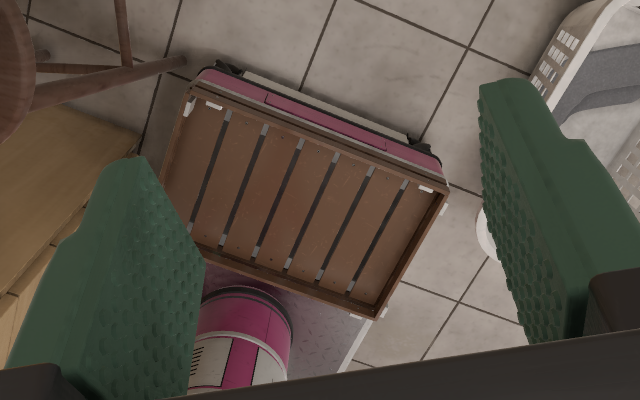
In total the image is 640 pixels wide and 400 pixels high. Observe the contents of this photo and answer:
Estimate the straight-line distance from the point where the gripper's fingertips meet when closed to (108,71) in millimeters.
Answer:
927

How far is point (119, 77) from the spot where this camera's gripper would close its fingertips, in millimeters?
940

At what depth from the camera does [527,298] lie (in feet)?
0.332

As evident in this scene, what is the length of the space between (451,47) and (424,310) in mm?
707

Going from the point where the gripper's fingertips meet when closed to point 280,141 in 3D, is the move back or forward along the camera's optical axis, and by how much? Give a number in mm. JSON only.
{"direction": "forward", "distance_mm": 934}

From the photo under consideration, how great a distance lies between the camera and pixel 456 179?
4.510 ft

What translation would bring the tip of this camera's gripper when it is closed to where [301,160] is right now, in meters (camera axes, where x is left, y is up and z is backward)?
(0.036, 0.071, -0.949)

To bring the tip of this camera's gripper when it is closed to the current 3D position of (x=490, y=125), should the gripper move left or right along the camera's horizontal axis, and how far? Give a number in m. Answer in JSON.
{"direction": "right", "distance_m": 0.031}

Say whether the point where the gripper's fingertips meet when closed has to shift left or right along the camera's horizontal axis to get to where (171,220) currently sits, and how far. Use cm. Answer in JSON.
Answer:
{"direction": "left", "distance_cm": 3.5}

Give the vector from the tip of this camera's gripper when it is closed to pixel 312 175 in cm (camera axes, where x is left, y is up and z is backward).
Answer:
(1.5, 4.4, -96.3)

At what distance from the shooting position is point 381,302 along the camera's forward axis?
1181 millimetres

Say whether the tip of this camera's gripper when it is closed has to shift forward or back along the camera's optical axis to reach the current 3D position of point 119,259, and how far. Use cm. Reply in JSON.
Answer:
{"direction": "back", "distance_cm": 2.7}

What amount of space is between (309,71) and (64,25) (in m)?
0.543

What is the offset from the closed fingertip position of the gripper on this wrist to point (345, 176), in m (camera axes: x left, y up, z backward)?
(-0.048, 0.042, -0.961)

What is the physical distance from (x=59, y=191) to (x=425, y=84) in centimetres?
78.5

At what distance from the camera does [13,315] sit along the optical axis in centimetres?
82.4

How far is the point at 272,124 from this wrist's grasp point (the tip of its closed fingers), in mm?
886

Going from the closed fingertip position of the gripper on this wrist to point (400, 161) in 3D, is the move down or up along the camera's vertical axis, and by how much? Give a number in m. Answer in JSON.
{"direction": "up", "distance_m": 0.070}

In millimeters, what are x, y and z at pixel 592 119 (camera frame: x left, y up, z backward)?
(-615, 182, -1290)

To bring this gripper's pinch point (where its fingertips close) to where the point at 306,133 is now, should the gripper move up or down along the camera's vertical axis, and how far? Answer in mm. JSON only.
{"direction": "up", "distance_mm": 115}
